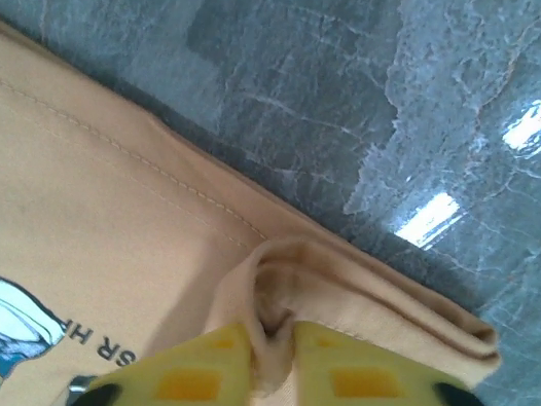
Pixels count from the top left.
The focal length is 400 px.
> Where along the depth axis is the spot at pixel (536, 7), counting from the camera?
8 cm
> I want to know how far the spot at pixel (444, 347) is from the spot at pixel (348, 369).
6 cm
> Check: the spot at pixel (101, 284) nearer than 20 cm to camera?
Yes
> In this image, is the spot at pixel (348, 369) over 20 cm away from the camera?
No
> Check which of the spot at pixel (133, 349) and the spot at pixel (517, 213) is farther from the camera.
The spot at pixel (133, 349)
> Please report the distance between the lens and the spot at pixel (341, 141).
10 cm
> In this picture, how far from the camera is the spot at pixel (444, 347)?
11 cm
